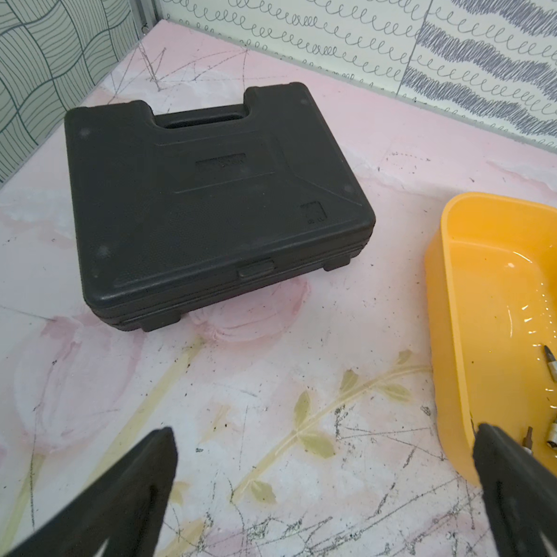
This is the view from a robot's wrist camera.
How far ahead, along the approach direction, is the black tool case seen at (x=219, y=198) from the gripper fingers? Reply in plain English.
=> About 19.1 cm.
Relative to the gripper, how far over to the left or right is the black tool case seen at (x=219, y=198)? Reply in plain English.
=> Just about 8.5 cm left.
In the tool frame, where vertically is the black tool case seen at (x=219, y=198) compared with the gripper's line of pointing? Reply in plain English.
=> Looks like 1.8 cm up.
